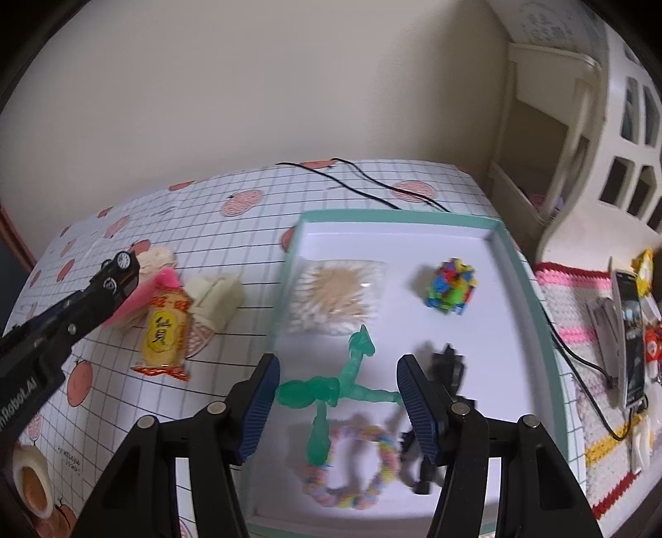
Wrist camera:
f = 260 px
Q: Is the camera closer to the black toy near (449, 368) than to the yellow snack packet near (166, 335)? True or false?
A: True.
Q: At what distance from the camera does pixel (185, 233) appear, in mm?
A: 321 mm.
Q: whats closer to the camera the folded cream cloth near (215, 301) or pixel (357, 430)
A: Pixel (357, 430).
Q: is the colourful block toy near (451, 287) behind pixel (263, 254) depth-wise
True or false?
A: False.
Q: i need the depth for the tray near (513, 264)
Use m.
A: 0.217 m.
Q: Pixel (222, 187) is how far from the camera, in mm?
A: 397 mm.
